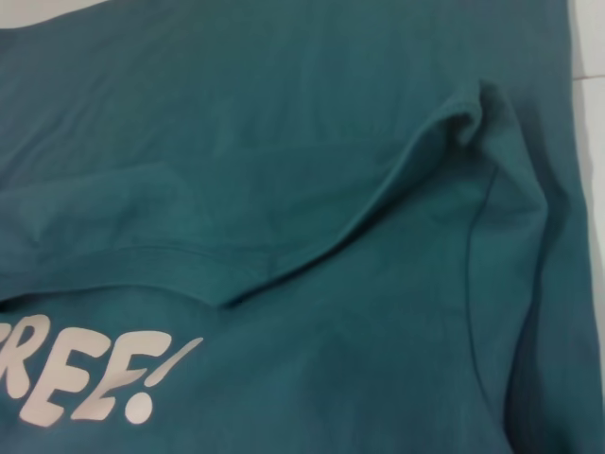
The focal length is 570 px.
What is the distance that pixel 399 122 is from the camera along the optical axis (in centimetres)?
31.6

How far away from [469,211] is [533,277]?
0.141 feet

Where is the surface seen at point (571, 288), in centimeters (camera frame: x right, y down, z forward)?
(10.4, 2.3, 23.0)

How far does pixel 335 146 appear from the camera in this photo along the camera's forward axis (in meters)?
0.33

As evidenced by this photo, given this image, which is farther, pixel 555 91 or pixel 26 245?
pixel 26 245

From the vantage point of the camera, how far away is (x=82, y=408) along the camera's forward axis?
25.8 cm

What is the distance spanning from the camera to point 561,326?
22.3 centimetres

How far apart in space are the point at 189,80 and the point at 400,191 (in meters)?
0.21

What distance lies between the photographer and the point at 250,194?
32.8cm

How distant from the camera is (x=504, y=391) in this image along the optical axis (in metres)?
0.21

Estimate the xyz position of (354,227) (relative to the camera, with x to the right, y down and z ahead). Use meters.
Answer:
(0.022, -0.001, 0.273)

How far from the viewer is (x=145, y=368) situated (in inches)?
10.65

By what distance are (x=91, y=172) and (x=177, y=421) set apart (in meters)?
0.22

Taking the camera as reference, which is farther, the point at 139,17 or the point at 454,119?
the point at 139,17

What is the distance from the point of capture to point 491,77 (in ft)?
1.02

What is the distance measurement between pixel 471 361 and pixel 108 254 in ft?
0.73

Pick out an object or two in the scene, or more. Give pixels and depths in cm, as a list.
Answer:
- lettering [85, 378]: 28.0 cm

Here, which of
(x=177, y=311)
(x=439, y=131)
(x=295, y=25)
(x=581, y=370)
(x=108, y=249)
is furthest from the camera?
(x=295, y=25)
